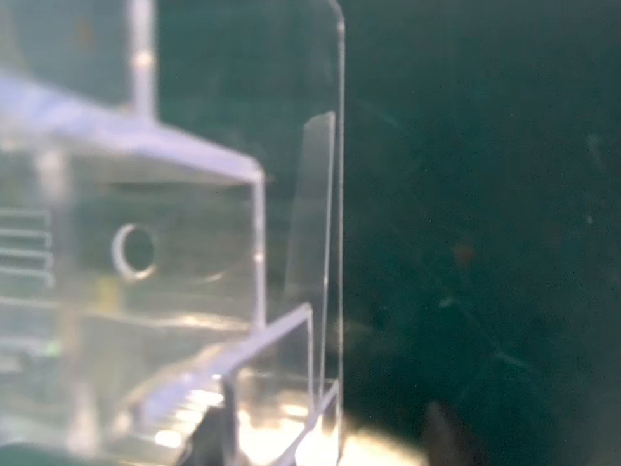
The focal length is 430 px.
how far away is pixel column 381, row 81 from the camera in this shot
9 cm
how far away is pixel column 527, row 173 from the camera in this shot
9 cm
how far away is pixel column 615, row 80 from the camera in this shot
8 cm
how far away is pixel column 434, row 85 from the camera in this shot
9 cm
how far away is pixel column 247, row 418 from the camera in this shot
7 cm
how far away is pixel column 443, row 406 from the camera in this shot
9 cm
